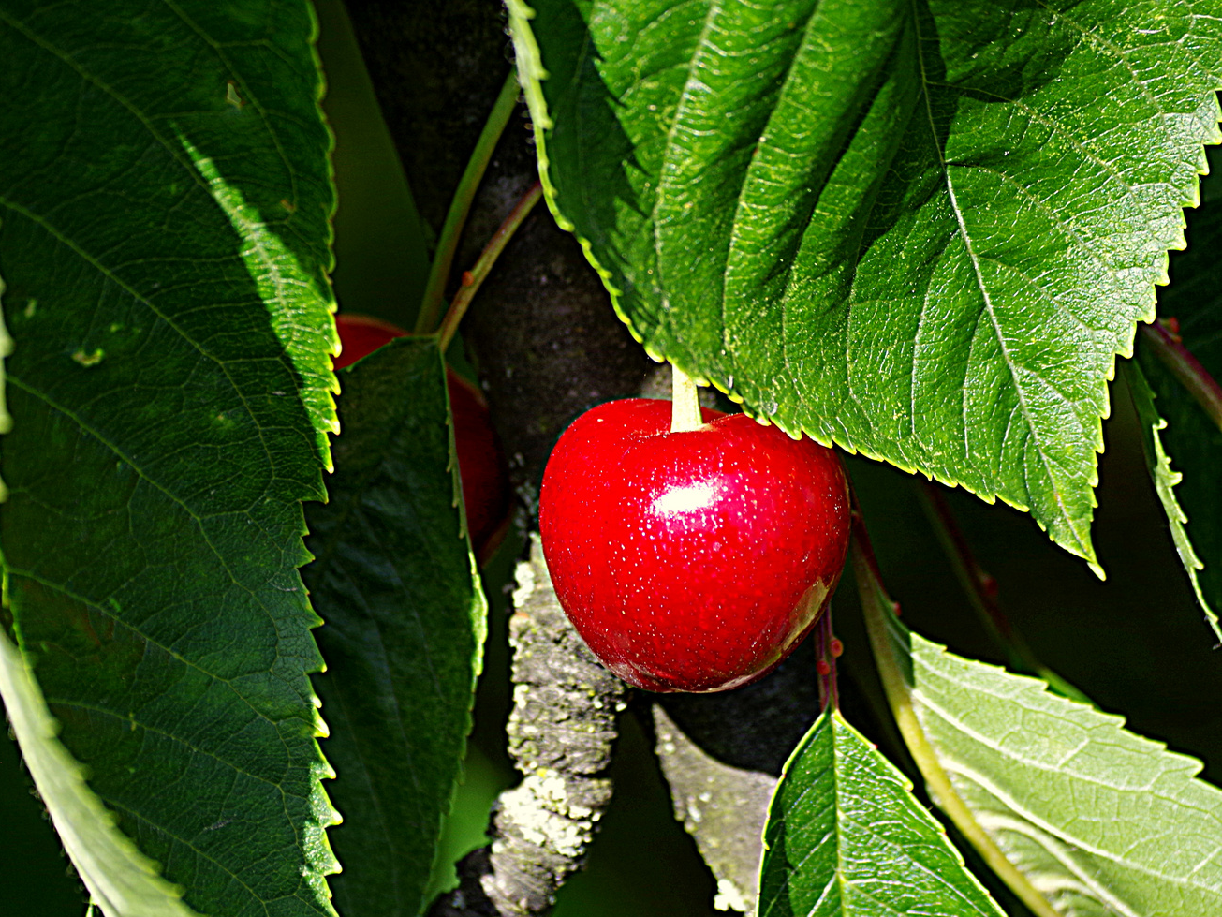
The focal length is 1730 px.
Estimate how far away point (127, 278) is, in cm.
11.0
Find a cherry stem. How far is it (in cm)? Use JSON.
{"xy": [463, 203], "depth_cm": 14.8}
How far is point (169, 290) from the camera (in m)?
0.11
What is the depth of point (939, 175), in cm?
11.6
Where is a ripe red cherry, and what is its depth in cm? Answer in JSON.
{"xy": [692, 542], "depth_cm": 12.4}
